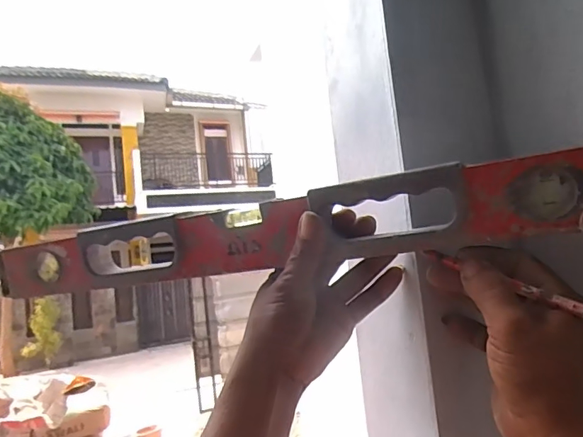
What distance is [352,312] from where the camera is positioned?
0.375 metres

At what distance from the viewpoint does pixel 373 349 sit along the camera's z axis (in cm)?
41.8

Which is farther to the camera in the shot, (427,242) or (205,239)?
(205,239)

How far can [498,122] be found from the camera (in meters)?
0.387

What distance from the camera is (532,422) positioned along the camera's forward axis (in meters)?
0.239

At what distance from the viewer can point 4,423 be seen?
146.5 centimetres

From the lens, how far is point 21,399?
5.141ft

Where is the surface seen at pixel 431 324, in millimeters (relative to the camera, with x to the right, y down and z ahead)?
(106, 80, 343)

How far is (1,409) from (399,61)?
168.6 centimetres

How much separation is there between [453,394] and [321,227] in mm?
161

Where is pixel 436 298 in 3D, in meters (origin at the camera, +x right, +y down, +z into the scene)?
(0.110, 0.061, 0.346)

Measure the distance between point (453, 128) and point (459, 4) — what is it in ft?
0.376

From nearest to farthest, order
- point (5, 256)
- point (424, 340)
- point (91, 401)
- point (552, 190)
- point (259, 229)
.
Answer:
point (552, 190)
point (424, 340)
point (259, 229)
point (5, 256)
point (91, 401)

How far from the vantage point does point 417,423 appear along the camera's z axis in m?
0.355

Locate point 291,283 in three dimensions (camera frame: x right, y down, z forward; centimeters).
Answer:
(0.1, 4.8, 35.0)

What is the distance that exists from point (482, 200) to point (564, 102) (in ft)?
0.370

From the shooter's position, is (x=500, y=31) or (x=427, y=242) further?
(x=500, y=31)

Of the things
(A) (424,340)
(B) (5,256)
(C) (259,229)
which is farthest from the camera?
(B) (5,256)

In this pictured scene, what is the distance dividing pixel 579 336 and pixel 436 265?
0.106 meters

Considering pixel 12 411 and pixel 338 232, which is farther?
pixel 12 411

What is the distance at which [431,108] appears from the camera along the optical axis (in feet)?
1.238

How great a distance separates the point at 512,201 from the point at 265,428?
8.80 inches

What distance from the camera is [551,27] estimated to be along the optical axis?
1.113 ft
